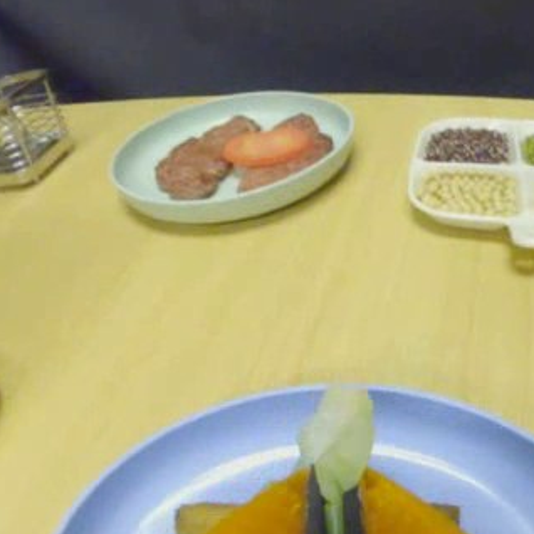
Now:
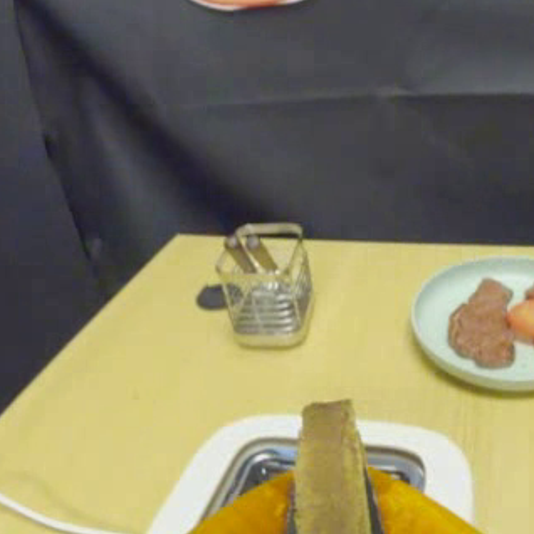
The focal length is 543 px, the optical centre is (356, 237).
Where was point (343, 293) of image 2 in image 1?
[104, 140]
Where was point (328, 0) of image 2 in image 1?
out of view
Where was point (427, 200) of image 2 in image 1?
[240, 62]
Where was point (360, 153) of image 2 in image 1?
[171, 19]
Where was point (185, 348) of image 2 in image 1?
out of view
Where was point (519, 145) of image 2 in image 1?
out of view
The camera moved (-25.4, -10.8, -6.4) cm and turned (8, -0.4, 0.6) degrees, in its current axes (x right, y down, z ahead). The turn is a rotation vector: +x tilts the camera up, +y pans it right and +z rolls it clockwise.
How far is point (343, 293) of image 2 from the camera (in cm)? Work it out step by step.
Same point in image 1: (104, 140)
Lens distortion: too large to triangulate
Estimated depth ~ 62.5 cm
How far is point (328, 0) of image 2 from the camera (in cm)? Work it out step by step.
Same point in image 1: out of view, so can't triangulate
Estimated depth ~ 66.3 cm
